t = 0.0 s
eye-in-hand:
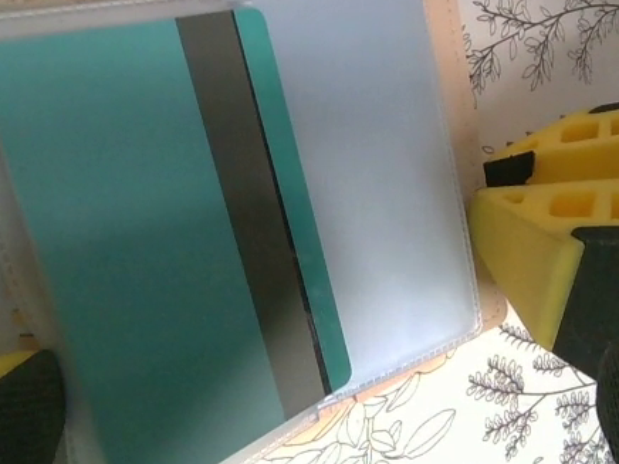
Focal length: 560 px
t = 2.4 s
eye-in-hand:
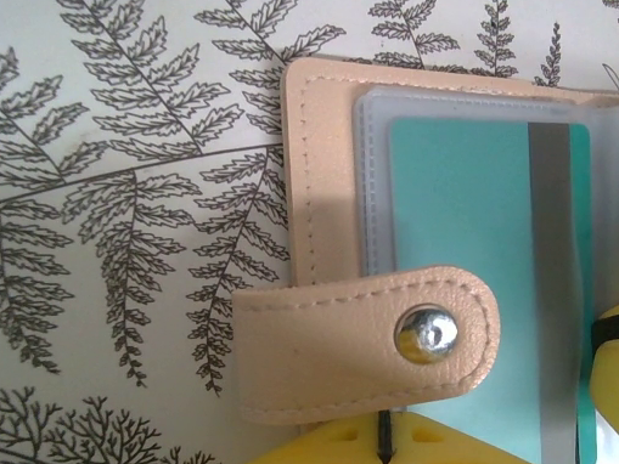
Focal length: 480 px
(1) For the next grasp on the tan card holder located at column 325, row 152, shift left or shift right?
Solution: Left
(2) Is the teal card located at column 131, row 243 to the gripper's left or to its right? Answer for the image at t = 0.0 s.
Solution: Left
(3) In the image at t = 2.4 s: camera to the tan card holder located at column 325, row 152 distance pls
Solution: Approx. 3.5 inches
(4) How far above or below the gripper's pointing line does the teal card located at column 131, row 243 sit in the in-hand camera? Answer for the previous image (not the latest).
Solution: Up: 0.7 inches
